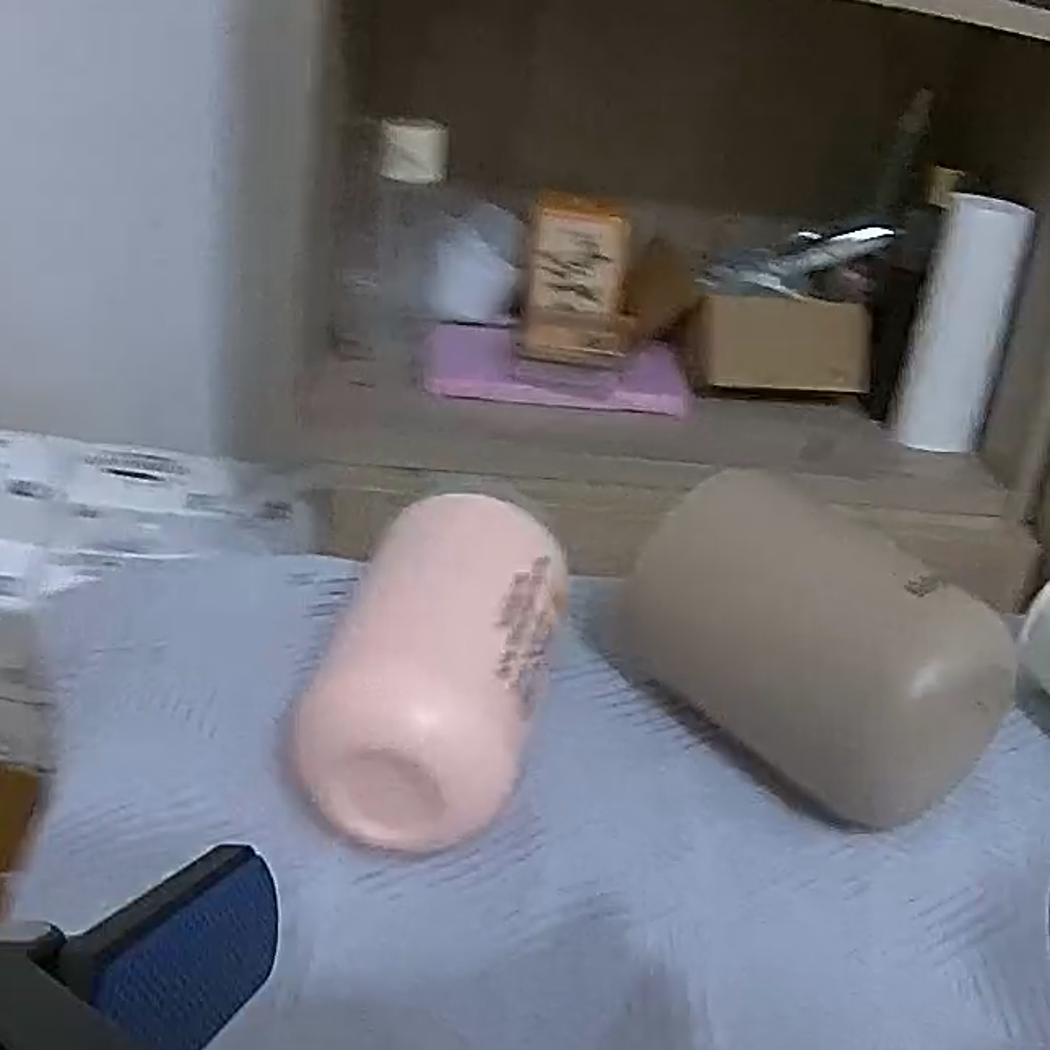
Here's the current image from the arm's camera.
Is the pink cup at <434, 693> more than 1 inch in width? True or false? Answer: true
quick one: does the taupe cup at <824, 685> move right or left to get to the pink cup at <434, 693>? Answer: left
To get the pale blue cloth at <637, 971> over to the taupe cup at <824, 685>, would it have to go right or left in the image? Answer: right
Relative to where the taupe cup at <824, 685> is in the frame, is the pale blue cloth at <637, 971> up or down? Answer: down
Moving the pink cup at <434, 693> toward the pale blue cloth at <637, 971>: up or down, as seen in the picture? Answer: down
